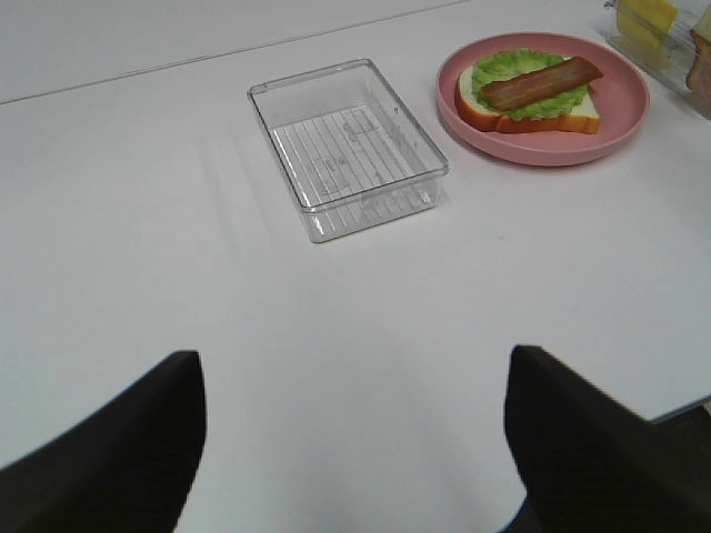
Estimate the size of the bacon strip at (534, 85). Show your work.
Physical size ≈ 12.2 cm
Endpoints: (486, 100), (596, 67)
Size in pixels = √((596 − 486)² + (100 − 67)²) = 115 px
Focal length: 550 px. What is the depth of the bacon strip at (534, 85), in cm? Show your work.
Depth = focal length × physical size / size in pixels = 550 × 12.2 / 115 = 58.3 cm
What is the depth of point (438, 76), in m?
0.582
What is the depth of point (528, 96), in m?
0.551
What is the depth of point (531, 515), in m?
0.329
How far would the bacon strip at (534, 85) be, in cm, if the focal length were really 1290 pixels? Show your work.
Depth = focal length × physical size / size in pixels = 1290 × 12.2 / 115 = 136.9 cm
